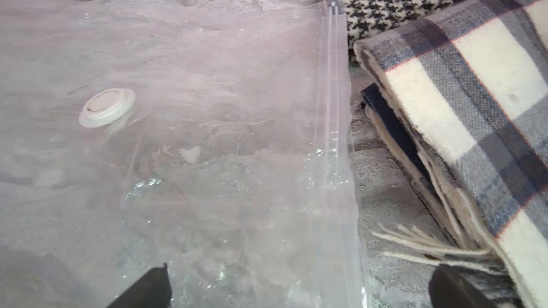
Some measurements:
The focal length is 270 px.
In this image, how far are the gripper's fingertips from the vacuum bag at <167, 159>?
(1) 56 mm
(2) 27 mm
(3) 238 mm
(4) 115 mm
3
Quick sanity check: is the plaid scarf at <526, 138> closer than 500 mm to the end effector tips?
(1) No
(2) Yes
2
